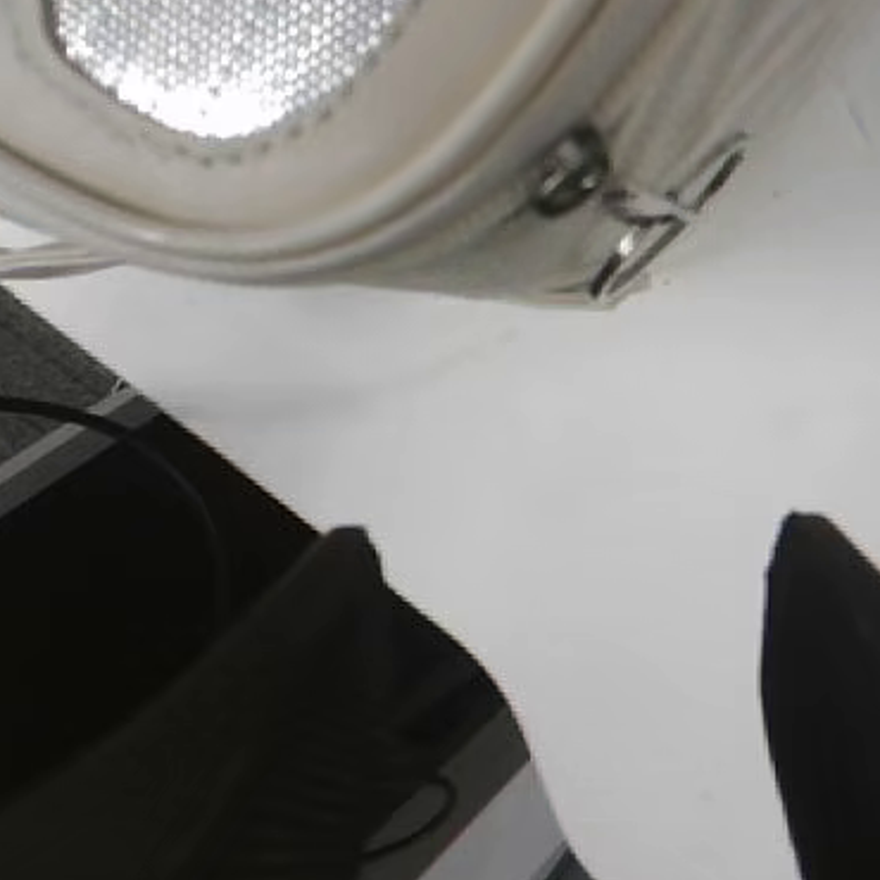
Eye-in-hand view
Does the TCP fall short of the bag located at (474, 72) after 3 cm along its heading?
Nope.
